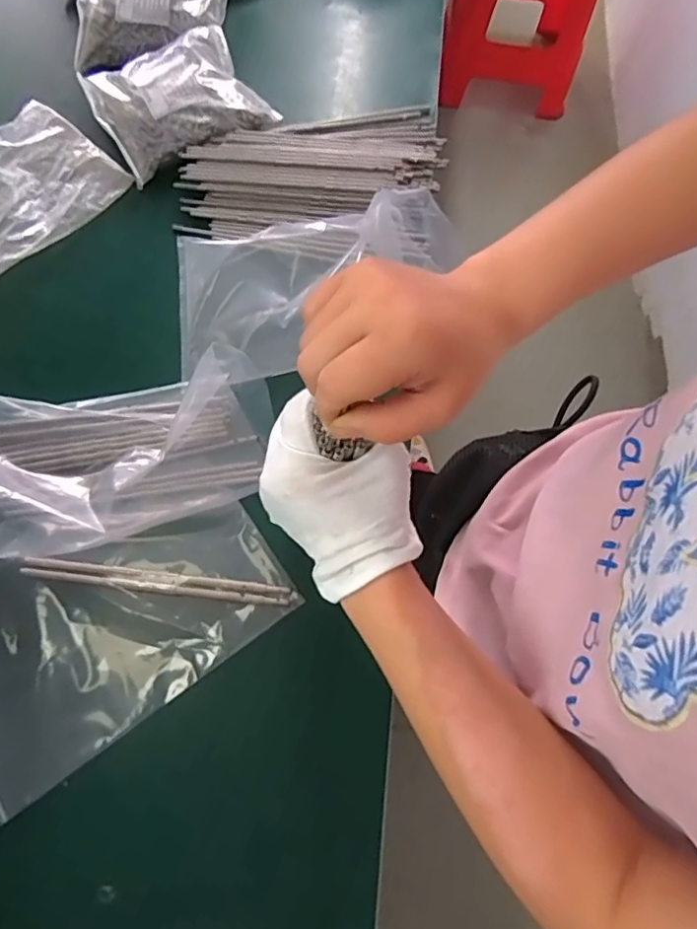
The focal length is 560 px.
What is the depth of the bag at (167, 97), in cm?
70.0
